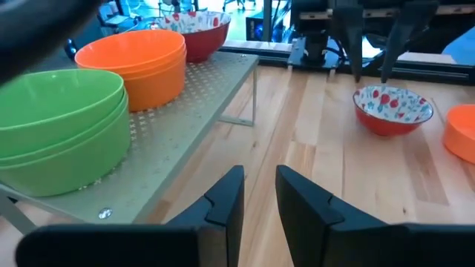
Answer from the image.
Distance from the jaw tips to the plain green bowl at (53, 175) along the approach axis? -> Approx. 0.049 m.
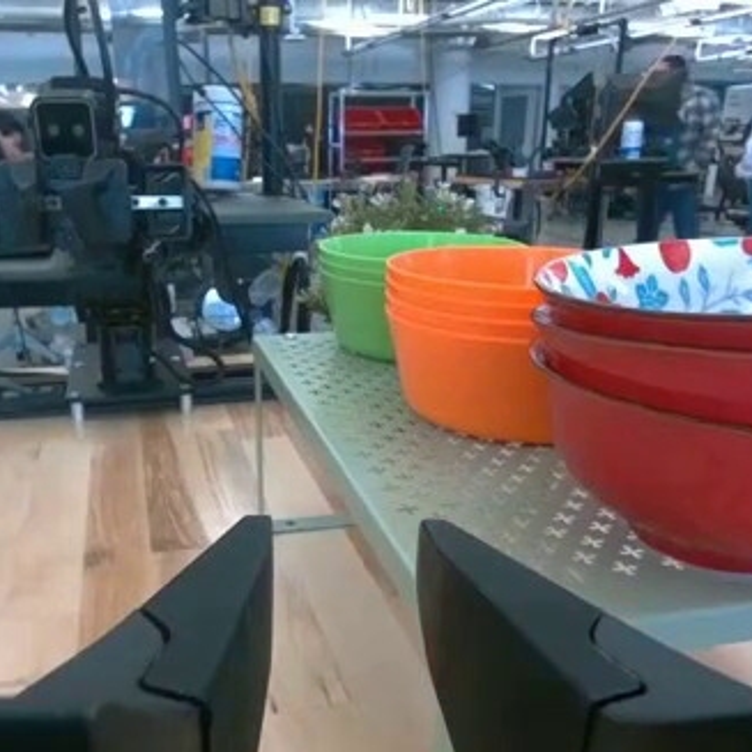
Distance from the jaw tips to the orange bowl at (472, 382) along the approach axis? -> Approx. 0.197 m.
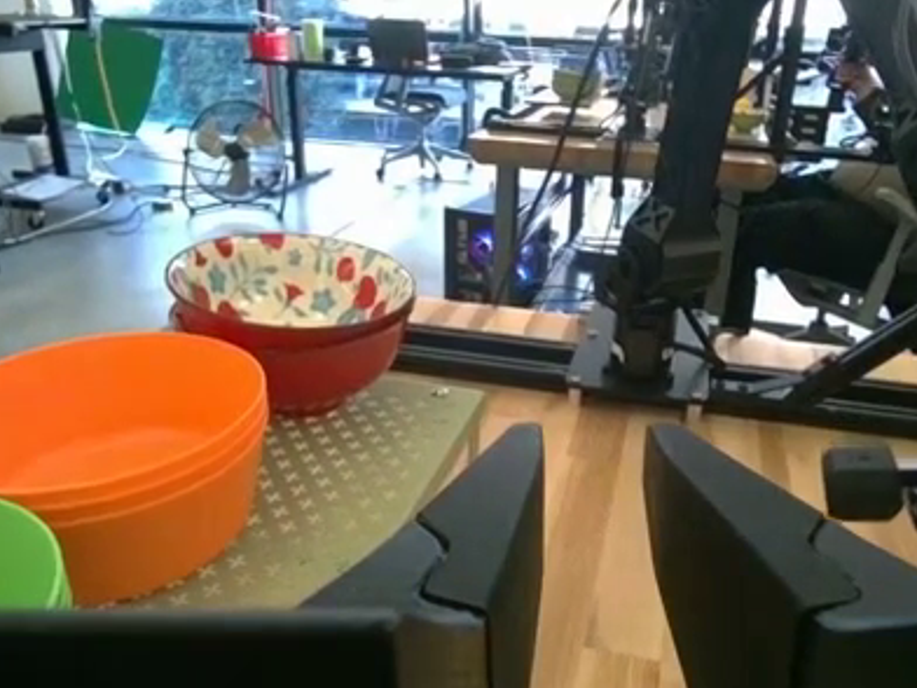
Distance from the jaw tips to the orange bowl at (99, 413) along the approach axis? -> Approx. 0.193 m.
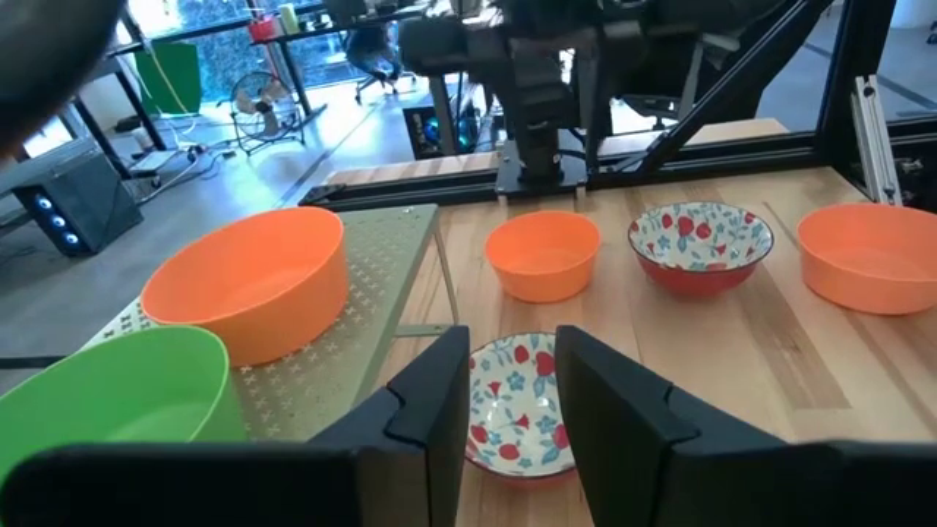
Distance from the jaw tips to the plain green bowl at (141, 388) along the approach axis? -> Approx. 0.095 m.
